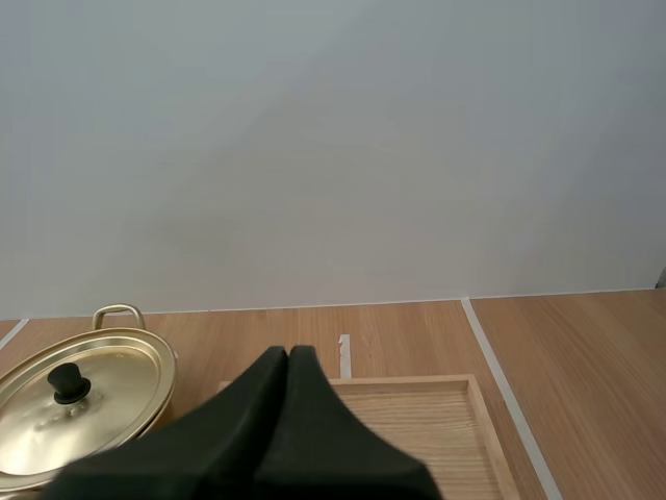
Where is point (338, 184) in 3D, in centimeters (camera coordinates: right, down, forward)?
(0.3, -7.8, 45.4)

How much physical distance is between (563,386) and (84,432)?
17.46 inches

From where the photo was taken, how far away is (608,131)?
423mm

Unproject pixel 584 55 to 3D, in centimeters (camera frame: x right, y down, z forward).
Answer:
(23.7, -19.0, 38.1)

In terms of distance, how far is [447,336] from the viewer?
0.486 m

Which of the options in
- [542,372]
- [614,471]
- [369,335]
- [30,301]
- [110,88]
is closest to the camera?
[614,471]

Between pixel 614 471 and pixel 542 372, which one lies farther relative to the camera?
pixel 542 372

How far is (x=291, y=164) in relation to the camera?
440 millimetres

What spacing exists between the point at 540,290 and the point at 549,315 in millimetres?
43

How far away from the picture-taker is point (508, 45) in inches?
14.76

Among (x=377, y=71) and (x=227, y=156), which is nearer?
(x=377, y=71)

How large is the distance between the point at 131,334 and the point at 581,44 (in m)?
0.524

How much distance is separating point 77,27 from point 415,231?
39.8cm

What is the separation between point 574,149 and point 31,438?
22.54 inches

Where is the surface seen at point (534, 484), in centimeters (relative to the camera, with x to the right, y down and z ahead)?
(16.4, 19.1, 33.0)

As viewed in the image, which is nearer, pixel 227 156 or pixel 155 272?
pixel 227 156

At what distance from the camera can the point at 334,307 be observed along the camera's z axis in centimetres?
54.8

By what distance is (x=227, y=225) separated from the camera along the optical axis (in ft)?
1.589

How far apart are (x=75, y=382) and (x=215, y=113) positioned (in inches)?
11.00

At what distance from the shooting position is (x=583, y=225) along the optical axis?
48.7 cm

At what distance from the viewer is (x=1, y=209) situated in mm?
471

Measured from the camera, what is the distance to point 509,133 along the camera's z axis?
1.386ft

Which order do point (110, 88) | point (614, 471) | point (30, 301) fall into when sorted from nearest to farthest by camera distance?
point (614, 471) < point (110, 88) < point (30, 301)
